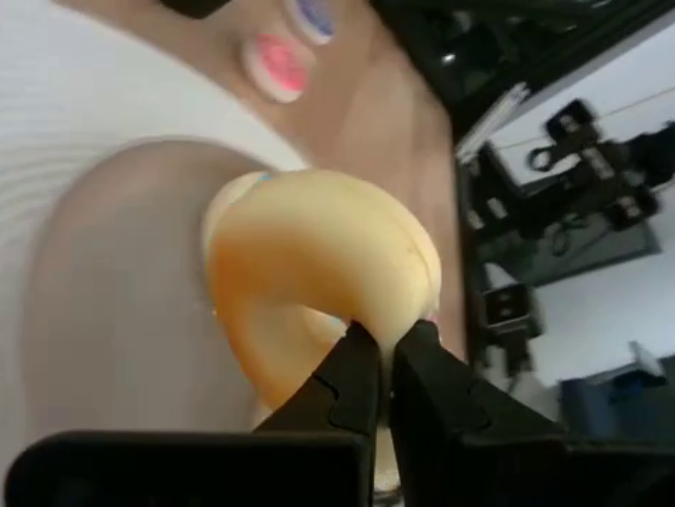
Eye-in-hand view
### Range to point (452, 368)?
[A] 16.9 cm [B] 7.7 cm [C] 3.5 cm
[B] 7.7 cm

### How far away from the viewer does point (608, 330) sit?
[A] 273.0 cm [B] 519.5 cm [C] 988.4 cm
[A] 273.0 cm

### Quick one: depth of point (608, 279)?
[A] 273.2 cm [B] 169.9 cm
[A] 273.2 cm

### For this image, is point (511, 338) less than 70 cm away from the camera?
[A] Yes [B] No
[A] Yes

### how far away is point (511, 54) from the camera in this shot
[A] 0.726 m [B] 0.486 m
[A] 0.726 m

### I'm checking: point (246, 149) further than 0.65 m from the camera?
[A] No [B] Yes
[A] No

